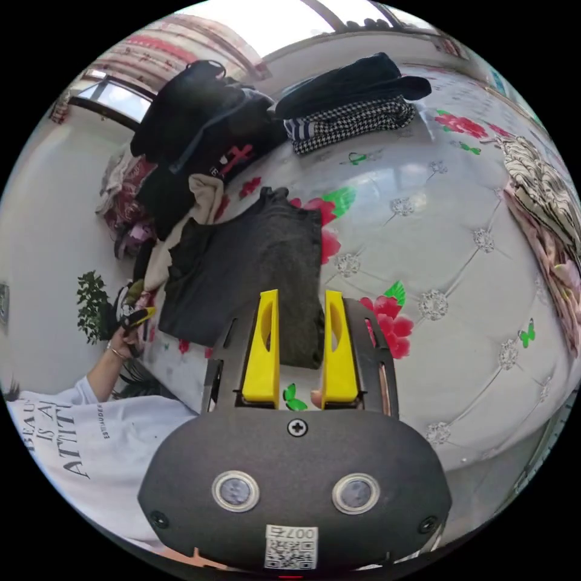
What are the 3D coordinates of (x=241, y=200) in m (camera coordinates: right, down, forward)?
(-0.136, -0.265, 0.417)

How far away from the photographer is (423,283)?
0.155 metres

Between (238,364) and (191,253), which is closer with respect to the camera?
(238,364)

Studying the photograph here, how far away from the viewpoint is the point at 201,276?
0.394 meters

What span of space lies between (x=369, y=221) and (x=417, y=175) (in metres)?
0.125

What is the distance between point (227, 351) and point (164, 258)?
0.711m

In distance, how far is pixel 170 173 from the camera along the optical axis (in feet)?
1.297

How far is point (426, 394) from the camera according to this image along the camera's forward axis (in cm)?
12.3

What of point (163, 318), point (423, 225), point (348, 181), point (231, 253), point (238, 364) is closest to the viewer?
point (238, 364)

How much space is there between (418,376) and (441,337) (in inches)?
1.86

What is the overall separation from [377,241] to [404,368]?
0.504ft

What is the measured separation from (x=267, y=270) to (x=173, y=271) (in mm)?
383

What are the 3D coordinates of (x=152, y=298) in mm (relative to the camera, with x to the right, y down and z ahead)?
(-640, 14, 634)

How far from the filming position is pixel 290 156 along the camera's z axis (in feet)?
1.206

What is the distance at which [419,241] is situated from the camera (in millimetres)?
166

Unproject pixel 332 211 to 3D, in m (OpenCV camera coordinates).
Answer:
(0.066, -0.133, 0.245)

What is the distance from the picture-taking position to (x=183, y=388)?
337mm

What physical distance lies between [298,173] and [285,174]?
0.132 ft

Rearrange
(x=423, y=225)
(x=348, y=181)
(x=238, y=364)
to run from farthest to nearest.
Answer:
(x=348, y=181), (x=423, y=225), (x=238, y=364)

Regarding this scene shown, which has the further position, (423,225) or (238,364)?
(423,225)

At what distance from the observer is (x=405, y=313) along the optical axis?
15.9 cm

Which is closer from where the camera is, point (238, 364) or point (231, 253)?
point (238, 364)

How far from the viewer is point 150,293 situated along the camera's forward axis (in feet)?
2.095
